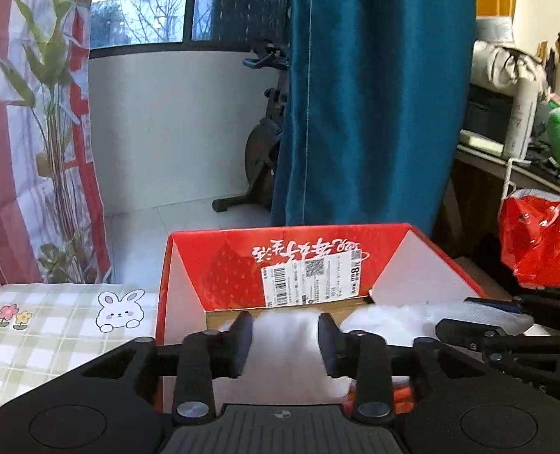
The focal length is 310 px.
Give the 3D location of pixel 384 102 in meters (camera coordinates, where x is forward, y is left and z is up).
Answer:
(0.385, -0.143, 0.174)

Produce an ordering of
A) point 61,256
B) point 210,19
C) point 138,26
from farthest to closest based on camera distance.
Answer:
point 210,19, point 138,26, point 61,256

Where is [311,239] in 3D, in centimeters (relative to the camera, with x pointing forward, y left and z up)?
(35.7, -3.7, -1.5)

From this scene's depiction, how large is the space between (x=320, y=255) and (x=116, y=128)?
167.5 cm

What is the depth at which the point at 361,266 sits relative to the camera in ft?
1.277

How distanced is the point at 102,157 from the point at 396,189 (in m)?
1.719

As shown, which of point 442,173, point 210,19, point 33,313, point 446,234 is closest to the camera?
point 33,313

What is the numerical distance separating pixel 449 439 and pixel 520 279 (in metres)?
0.420

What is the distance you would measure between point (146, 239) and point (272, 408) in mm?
1646

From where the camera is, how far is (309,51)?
1.149 ft

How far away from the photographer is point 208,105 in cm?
173.5

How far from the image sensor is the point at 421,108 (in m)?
0.377

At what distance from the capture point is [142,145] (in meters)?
1.668

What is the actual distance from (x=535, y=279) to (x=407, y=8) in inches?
16.03

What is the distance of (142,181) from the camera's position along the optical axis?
5.788 feet

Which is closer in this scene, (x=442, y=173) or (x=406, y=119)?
(x=406, y=119)

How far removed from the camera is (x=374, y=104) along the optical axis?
390 millimetres

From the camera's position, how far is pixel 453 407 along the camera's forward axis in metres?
0.052

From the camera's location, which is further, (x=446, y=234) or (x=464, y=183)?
(x=446, y=234)

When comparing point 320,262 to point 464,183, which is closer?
point 320,262

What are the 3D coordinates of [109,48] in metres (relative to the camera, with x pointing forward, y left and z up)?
(1.390, 1.006, 1.079)

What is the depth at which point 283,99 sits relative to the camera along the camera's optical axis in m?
1.526

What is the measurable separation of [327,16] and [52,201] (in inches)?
26.81
